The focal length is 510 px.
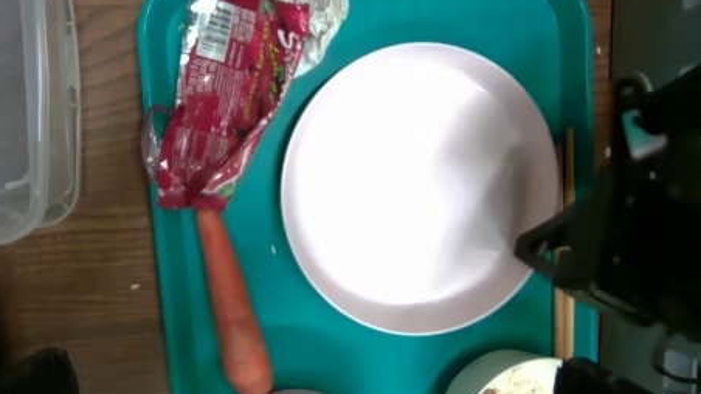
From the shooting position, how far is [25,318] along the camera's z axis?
0.962ft

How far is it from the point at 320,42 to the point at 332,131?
2.29 inches

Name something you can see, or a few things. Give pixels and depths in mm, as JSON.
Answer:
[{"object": "red wrapper", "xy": [225, 89], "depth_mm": 291}, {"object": "orange carrot stick", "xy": [234, 314], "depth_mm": 301}]

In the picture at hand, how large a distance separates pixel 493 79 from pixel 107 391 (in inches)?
12.94

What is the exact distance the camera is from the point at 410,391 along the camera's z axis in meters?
0.363

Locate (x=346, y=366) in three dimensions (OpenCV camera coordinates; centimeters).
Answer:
(-0.3, 11.7, 34.8)

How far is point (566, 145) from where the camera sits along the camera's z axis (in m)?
0.378

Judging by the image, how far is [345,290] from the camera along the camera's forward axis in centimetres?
33.9

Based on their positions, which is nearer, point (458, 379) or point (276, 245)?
point (276, 245)

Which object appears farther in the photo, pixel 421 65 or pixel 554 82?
pixel 554 82

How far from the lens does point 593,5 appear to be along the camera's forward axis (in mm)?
383

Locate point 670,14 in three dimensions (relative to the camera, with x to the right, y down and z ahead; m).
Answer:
(0.211, -0.120, 0.345)

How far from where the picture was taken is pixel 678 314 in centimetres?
24.6

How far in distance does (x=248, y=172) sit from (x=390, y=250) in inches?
4.29

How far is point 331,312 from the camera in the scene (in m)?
0.343

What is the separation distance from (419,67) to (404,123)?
0.039m

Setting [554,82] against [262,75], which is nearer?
[262,75]

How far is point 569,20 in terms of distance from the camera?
367 mm
